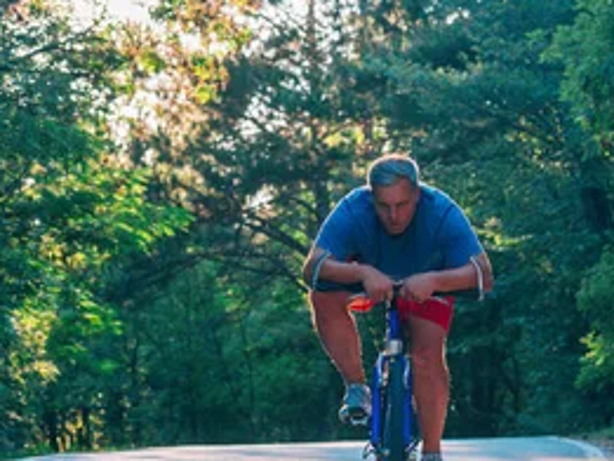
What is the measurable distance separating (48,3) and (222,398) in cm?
3656

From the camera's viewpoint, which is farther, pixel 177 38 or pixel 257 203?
pixel 257 203

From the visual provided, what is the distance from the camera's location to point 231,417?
63.4 meters

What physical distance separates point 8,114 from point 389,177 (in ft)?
61.3

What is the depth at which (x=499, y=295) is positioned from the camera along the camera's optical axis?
4344 cm

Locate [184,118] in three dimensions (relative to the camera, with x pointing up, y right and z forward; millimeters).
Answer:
(2731, -2982, 41958)

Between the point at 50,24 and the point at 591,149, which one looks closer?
the point at 50,24

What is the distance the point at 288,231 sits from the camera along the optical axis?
46257 millimetres

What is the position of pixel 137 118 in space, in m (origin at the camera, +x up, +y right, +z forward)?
(2.08, -3.14, 31.97)

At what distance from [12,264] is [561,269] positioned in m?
17.3

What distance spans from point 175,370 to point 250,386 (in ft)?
9.19

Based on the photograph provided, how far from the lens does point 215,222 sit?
45.0m

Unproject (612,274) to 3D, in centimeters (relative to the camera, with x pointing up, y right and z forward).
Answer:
(-80, 563, 3120)

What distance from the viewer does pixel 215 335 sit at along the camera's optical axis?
6309cm

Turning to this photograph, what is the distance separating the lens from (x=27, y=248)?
2620 centimetres

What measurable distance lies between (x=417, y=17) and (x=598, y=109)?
1782 centimetres

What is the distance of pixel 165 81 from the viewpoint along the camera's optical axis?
29.0 metres

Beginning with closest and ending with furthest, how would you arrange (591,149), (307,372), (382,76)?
(591,149)
(382,76)
(307,372)

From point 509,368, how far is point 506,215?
56.4 feet

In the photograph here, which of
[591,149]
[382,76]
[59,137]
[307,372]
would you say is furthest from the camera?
[307,372]

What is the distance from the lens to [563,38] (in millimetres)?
29184

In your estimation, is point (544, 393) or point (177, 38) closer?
point (177, 38)

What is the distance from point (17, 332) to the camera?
23.9 m
